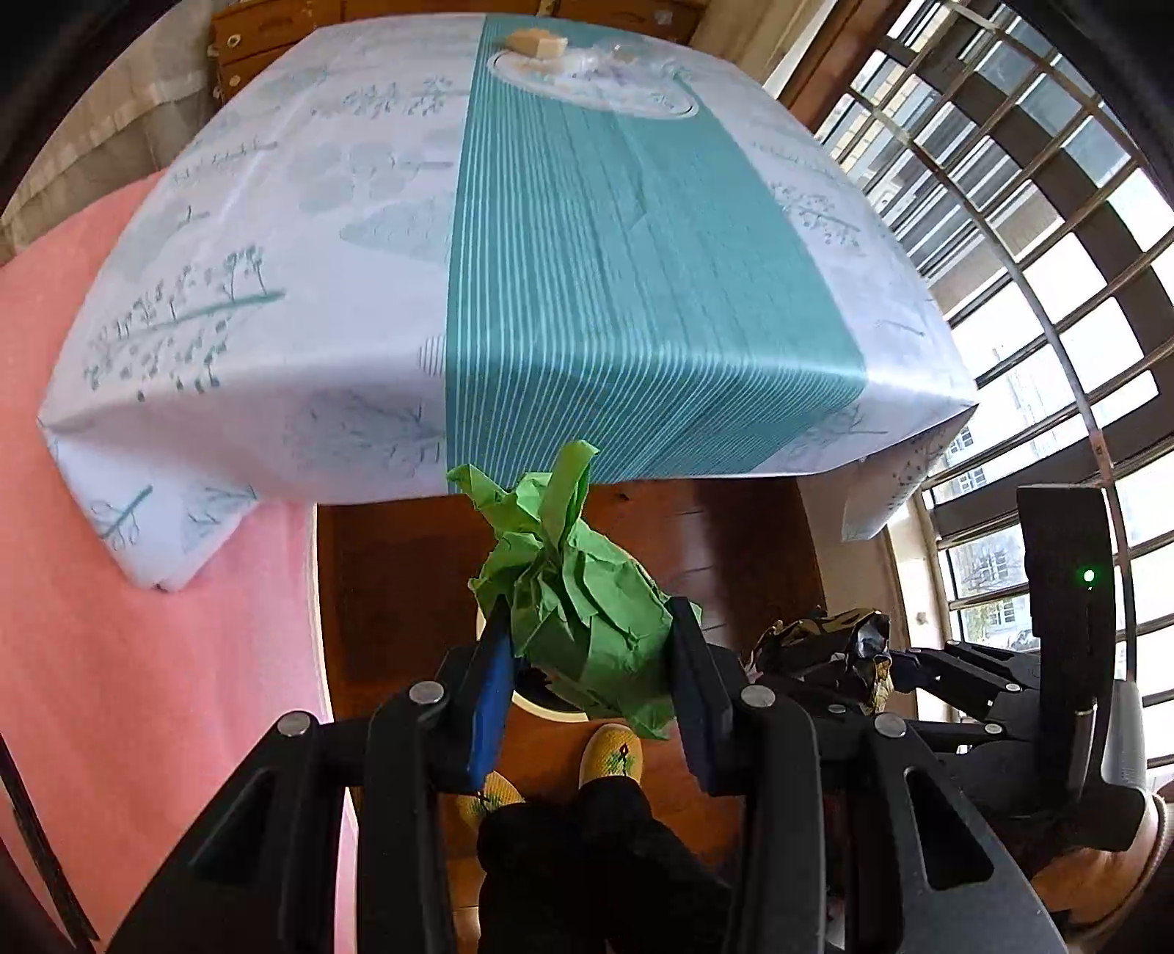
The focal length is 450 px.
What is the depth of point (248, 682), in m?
0.241
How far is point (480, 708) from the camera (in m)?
0.073
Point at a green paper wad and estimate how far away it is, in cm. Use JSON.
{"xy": [588, 617], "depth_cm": 10.2}
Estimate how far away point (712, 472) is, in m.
0.322
